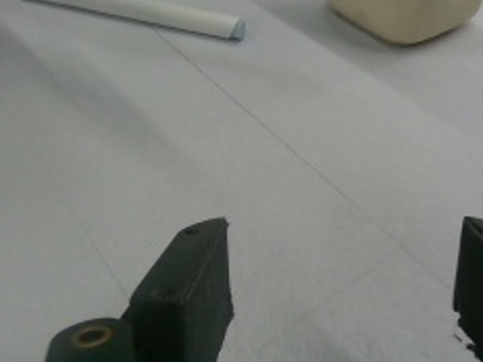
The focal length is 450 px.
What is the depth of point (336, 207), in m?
0.186
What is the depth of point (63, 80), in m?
0.230
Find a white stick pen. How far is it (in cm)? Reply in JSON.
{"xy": [132, 9], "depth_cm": 26.6}
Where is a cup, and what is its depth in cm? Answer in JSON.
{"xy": [404, 9], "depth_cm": 24.2}
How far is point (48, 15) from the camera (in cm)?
27.0
